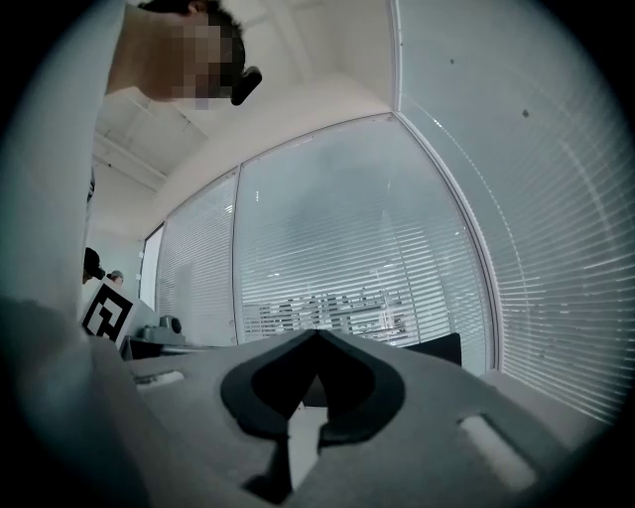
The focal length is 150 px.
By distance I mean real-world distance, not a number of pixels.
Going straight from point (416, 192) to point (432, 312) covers 55 centimetres.
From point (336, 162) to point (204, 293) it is 117 centimetres.
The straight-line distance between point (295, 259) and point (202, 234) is 84 centimetres.
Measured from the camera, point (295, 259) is 71 centimetres away.
